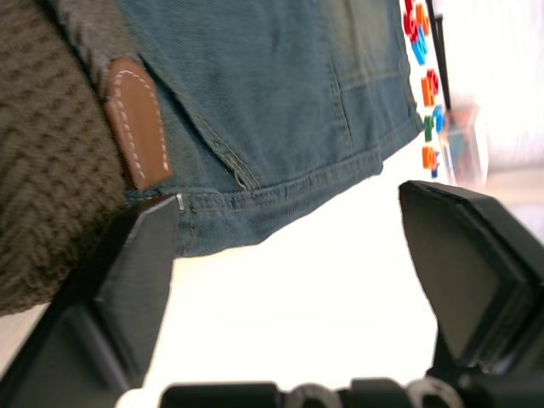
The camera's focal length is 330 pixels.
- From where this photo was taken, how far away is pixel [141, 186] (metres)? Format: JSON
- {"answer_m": 0.100}
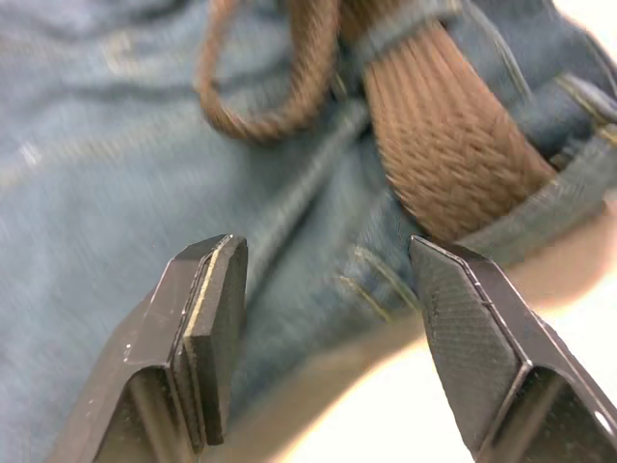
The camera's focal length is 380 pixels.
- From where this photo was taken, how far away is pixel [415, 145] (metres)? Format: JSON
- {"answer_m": 0.112}
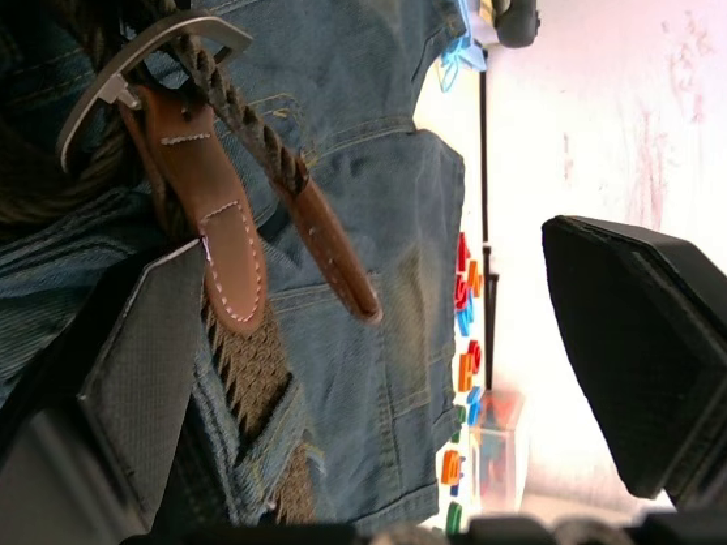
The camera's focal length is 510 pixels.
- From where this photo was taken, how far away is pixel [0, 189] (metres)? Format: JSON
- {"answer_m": 0.102}
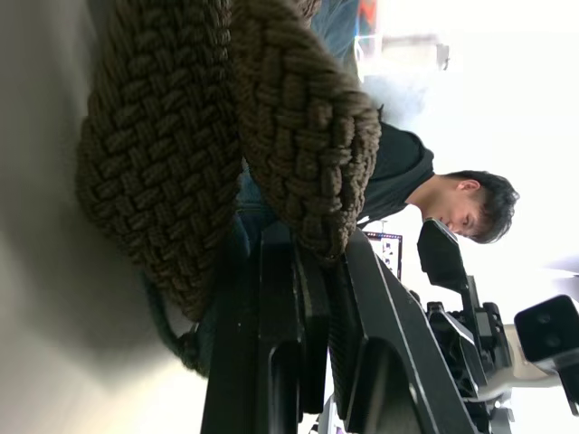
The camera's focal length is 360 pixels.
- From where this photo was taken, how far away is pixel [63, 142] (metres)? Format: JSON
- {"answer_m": 0.071}
